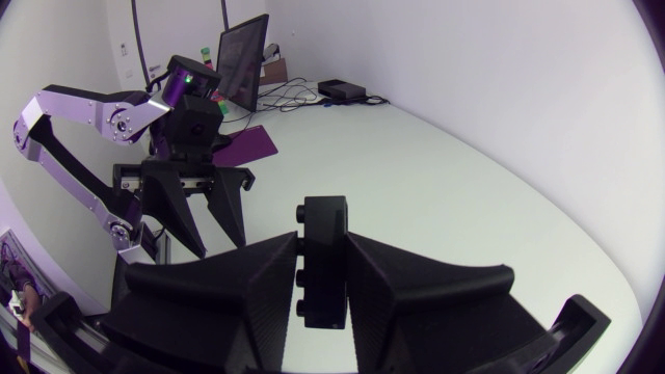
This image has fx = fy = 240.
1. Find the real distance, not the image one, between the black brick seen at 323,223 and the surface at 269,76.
220.0 centimetres
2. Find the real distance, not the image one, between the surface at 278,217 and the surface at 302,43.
151.4 centimetres
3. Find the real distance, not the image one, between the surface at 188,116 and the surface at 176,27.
250.1 centimetres
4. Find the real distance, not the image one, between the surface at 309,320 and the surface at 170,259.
41.8 centimetres
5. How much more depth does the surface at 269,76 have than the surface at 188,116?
186.0 centimetres
